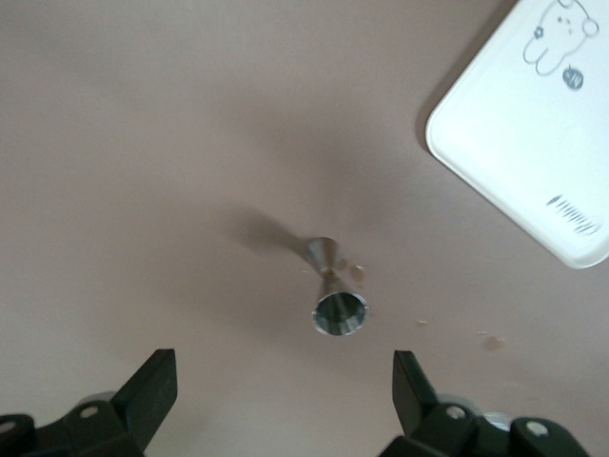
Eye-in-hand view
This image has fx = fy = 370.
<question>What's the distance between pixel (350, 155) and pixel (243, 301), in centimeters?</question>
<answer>Approx. 21.1 cm.</answer>
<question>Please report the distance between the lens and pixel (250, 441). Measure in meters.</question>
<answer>Approx. 0.548 m.</answer>
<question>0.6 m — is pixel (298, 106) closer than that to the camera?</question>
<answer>Yes.</answer>
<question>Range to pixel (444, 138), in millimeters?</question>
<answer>Approx. 379 mm.</answer>
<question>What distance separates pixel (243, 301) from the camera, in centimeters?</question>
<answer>Approx. 44.1 cm.</answer>
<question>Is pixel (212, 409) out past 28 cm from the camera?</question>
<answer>Yes.</answer>
